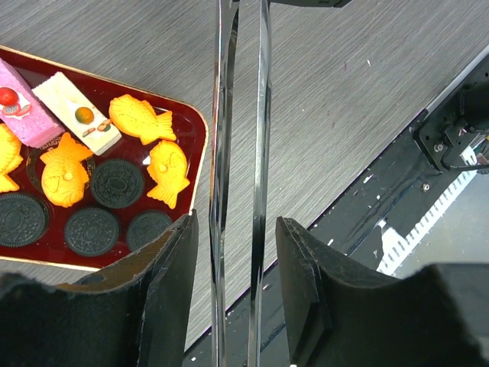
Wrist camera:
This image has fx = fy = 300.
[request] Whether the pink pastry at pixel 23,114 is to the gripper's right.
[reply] No
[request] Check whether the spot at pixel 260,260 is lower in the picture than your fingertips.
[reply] Yes.
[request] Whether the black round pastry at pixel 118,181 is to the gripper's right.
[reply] No
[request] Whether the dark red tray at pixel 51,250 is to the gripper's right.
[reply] No
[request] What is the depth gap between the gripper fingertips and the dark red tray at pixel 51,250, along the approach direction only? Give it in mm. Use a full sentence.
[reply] The along-axis distance from the fingertips to the dark red tray at pixel 51,250 works out to 43 mm.
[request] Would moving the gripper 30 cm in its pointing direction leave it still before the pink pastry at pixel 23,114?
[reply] No
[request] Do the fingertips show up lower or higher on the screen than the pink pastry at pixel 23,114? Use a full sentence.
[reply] In the shot, the fingertips appear lower than the pink pastry at pixel 23,114.
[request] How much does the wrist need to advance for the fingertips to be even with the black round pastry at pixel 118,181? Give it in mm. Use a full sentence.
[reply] The axial distance from the jaws to the black round pastry at pixel 118,181 is 94 mm.
